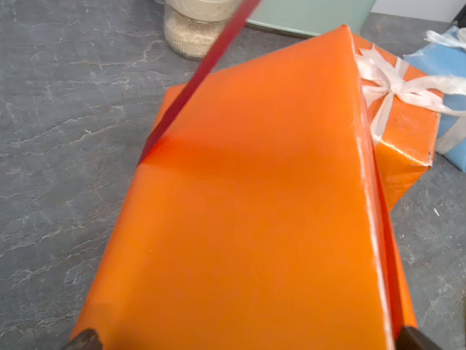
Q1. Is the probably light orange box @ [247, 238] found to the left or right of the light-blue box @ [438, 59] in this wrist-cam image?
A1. Left.

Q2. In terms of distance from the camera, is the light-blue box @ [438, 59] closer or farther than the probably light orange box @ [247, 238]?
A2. Farther.

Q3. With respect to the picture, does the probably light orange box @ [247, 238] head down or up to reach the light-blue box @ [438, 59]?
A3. Up.

